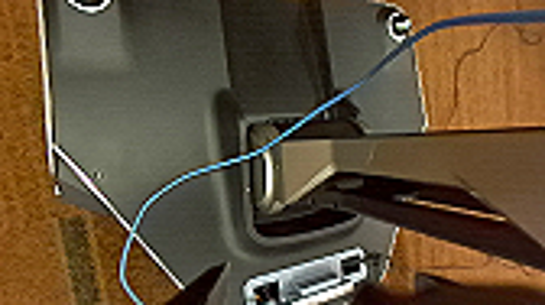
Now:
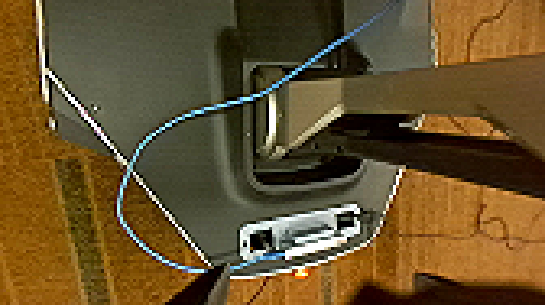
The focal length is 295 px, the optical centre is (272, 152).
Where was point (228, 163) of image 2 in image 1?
[229, 219]
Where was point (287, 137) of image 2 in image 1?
[284, 193]
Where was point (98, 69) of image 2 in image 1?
[102, 139]
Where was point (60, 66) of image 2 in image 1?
[66, 141]
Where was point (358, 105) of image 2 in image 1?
[348, 165]
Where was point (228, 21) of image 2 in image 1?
[222, 82]
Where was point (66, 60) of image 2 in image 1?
[72, 133]
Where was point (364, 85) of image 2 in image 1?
[353, 147]
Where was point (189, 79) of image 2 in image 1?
[188, 140]
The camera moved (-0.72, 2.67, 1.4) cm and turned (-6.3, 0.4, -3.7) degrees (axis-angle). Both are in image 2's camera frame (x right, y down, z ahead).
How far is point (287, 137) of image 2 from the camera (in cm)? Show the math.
Match in image 1: (284, 193)
Lens distortion: small
With the camera's turn undone = (284, 193) rotated by (6.3, -0.4, 3.7) degrees = (280, 161)
Parallax in y = 161 − 137 = 24 px
Pixels from centre = 161 − 152 = 9 px
Depth = (focal length × move down − pixels from centre × move ahead) / parallax = (295 × 2.67 − 9 × 1.4) / 24 = (787.65 − 12.6) / 24 = 775.05 / 24 = 32.3 cm
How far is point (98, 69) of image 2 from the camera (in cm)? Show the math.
Match in image 1: (102, 139)
Lens distortion: small
With the camera's turn undone = (102, 139) rotated by (6.3, -0.4, 3.7) degrees = (99, 95)
Parallax in y = 95 − 69 = 26 px
Pixels from centre = 95 − 152 = -57 px
Depth = (focal length × move down − pixels from centre × move ahead) / parallax = (295 × 2.67 − (-57) × 1.4) / 26 = (787.65 − (-79.8)) / 26 = 867.45 / 26 = 33.4 cm
